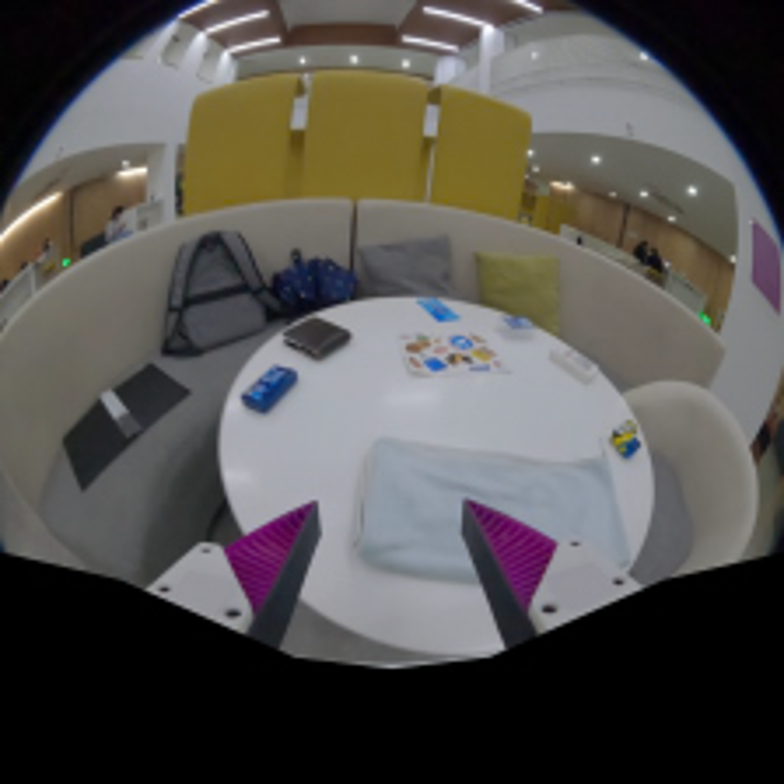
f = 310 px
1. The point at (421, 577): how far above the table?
0 millimeters.
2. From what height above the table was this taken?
329 millimeters.
